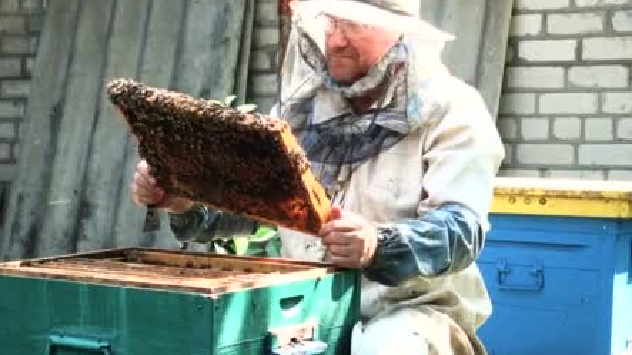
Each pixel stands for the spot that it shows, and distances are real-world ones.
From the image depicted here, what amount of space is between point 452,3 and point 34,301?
4976mm

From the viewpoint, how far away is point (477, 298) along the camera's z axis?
3.44 metres

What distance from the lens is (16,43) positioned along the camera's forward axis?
9.18 metres

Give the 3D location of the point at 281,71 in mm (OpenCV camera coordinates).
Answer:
(-100, -309, 3785)

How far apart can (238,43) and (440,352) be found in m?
5.17

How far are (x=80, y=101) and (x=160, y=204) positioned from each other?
5333 mm

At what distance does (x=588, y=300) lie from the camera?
4814mm

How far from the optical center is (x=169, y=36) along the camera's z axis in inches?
328

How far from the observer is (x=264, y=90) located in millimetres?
8199

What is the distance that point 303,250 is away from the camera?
3.48 m

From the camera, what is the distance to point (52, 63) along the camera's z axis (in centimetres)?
873

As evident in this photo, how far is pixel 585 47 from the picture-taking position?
23.6ft

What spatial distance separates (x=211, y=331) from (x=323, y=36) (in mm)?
1123

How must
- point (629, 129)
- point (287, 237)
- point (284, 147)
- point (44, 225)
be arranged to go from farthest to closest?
point (44, 225), point (629, 129), point (287, 237), point (284, 147)

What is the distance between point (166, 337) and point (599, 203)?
248 cm

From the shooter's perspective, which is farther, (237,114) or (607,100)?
(607,100)

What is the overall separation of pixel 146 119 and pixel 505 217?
2.23 metres

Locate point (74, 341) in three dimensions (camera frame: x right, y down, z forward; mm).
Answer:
(-518, 353, 2760)

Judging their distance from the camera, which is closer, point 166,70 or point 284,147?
point 284,147

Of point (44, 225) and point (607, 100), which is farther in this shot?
point (44, 225)

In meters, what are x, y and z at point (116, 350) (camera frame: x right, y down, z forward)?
(-0.42, 0.37, 2.74)

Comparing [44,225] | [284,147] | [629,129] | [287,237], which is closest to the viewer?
[284,147]

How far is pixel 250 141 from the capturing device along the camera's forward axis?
9.44ft
